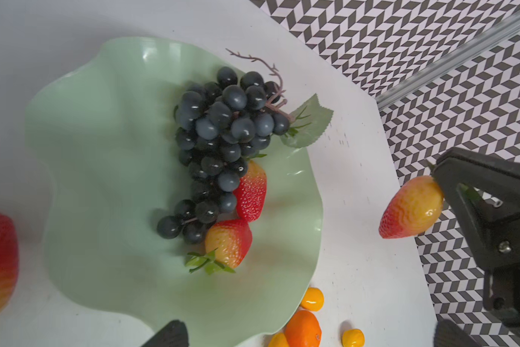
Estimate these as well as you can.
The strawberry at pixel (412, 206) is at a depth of 6.9 inches.
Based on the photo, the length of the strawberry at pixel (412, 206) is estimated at 2.0 inches.
